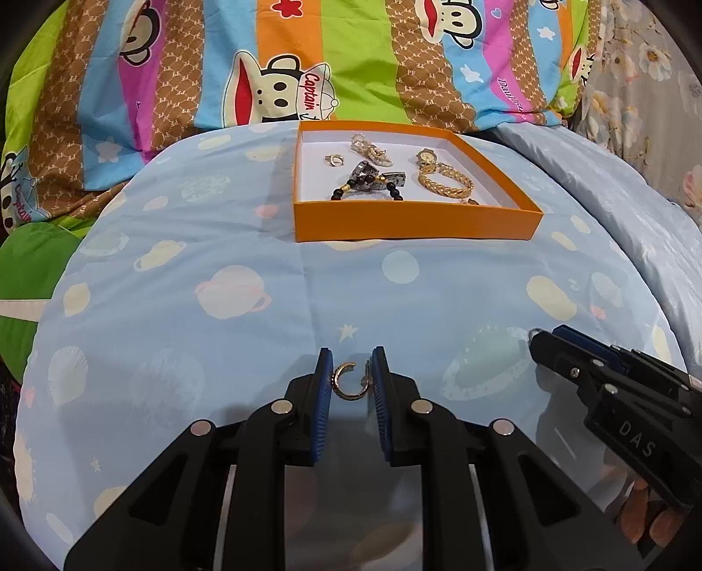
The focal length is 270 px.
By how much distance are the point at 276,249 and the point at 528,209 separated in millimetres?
221

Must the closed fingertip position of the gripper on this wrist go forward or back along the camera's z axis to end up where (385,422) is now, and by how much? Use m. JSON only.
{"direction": "back", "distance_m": 0.053}

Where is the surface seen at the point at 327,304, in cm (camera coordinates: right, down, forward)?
(-1.3, 1.1, 15.1)

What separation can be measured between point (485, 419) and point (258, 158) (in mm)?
316

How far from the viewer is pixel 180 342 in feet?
0.410

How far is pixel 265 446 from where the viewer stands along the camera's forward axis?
0.057m

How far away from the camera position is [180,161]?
27.4 cm

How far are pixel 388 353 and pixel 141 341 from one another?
14.2cm

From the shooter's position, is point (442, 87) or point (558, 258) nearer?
point (558, 258)

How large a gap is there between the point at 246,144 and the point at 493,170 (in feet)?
0.987

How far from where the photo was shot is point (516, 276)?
0.176 metres

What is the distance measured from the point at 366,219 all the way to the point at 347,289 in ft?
0.161

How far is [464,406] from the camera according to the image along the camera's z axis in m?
0.115

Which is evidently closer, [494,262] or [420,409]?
[420,409]

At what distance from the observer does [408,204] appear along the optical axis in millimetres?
167

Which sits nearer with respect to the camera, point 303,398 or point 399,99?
point 303,398

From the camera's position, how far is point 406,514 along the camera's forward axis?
0.081 metres

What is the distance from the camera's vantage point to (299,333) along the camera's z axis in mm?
137

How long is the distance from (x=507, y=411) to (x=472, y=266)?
0.103 metres

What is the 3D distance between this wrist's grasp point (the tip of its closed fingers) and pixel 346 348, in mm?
4

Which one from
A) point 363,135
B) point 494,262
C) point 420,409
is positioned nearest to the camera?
point 420,409

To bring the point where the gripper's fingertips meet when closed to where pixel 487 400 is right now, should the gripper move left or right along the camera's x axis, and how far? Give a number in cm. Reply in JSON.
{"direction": "right", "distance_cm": 7.0}

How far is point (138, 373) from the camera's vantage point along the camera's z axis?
0.109 meters

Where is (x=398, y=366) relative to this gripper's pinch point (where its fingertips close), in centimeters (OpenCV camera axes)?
(2.4, 0.6, -0.2)

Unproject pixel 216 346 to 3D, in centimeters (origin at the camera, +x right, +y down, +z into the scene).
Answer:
(-7.1, 3.2, 12.7)

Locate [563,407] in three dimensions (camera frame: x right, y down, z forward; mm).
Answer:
(125, 72, 110)

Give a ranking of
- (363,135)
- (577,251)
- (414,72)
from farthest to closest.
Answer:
1. (414,72)
2. (363,135)
3. (577,251)
